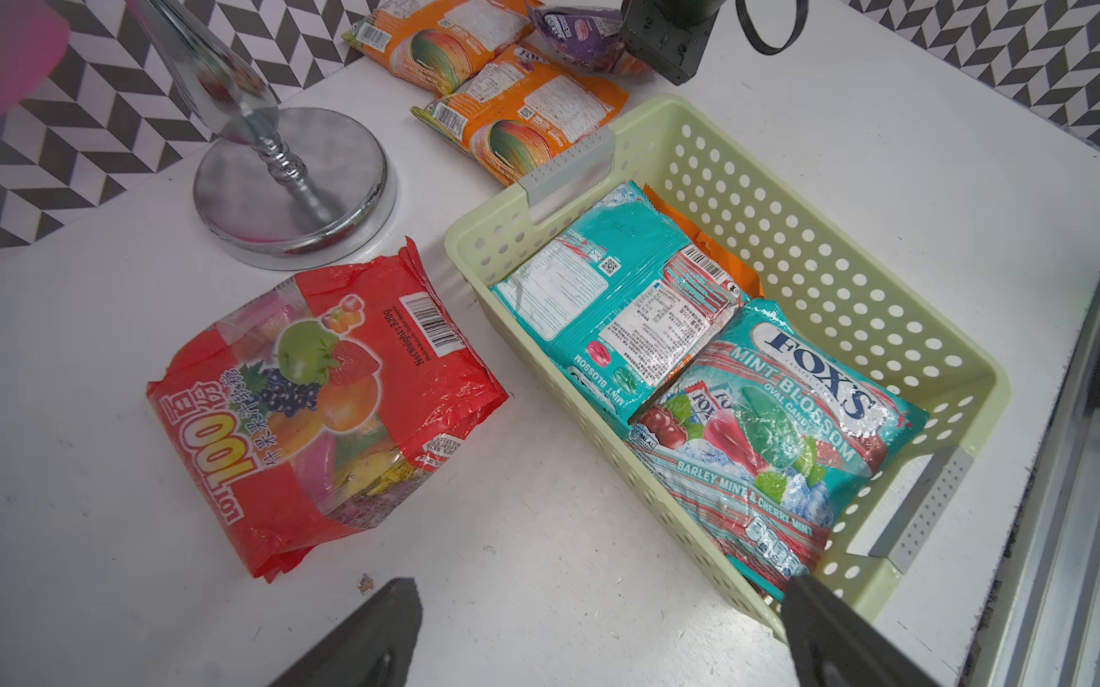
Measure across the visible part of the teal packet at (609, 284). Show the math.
Real span ≈ 12.9 cm
Opposite edges: (562, 233), (683, 365)
Span in pixels = √((683 - 562)² + (365 - 233)²) = 179 px
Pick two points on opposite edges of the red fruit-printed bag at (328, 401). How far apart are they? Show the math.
Real span ≈ 14.9 cm
Opposite edges: (264, 294), (393, 508)
Span in pixels = √((393 - 264)² + (508 - 294)²) = 250 px
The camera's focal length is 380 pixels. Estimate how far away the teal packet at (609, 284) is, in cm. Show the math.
Depth = focal length × real span / span in pixels = 380 × 12.9 / 179 = 27.4 cm
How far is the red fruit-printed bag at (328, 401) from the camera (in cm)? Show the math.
Depth = focal length × real span / span in pixels = 380 × 14.9 / 250 = 22.6 cm
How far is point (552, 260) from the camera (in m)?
0.285
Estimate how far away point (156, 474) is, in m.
0.256
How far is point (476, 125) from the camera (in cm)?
33.7
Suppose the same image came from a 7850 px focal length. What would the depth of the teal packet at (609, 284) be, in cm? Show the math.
Depth = focal length × real span / span in pixels = 7850 × 12.9 / 179 = 565.7 cm
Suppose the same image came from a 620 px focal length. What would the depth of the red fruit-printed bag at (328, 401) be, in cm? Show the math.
Depth = focal length × real span / span in pixels = 620 × 14.9 / 250 = 37.0 cm
